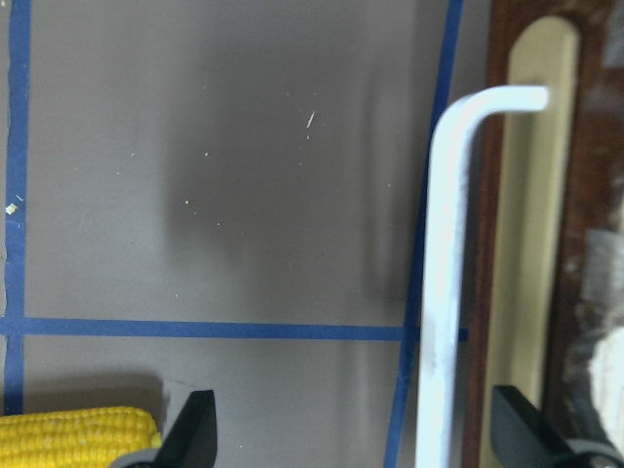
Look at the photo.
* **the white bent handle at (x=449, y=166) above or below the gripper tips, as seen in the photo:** above
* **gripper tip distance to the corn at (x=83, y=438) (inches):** 6.4
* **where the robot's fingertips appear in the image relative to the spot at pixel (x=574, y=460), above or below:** above
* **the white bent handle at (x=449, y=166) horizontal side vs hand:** right
